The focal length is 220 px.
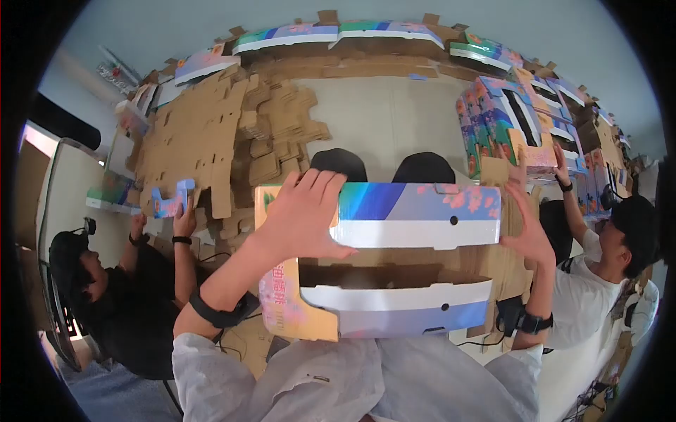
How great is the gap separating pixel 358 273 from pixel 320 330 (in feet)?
0.43

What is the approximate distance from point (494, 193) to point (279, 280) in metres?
0.37

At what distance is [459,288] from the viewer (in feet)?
0.96

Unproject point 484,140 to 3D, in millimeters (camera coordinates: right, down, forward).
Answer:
(542, -272, 669)

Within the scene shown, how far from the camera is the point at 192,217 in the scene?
24.10 inches

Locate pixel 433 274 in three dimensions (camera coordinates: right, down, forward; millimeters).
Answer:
(171, 121, 376)

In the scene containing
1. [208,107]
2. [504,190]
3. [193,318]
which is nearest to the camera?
[193,318]

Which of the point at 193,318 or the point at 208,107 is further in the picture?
the point at 208,107

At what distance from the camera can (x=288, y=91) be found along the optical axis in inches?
32.75

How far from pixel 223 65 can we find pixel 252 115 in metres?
0.42

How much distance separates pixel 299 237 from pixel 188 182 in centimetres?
63.0

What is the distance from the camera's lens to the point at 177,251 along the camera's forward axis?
1.786 feet

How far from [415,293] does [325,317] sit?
139mm

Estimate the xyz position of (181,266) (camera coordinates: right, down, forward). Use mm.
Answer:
(-515, 175, 525)

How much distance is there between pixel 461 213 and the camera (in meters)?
0.29

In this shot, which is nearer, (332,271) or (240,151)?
(332,271)

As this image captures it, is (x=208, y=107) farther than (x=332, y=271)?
Yes

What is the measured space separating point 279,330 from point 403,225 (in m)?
0.26

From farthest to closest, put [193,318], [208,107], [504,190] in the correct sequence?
[208,107], [504,190], [193,318]

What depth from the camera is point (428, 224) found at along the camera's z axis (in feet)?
0.97

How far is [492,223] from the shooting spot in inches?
11.37

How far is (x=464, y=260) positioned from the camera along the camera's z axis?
1.218ft

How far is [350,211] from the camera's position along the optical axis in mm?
301
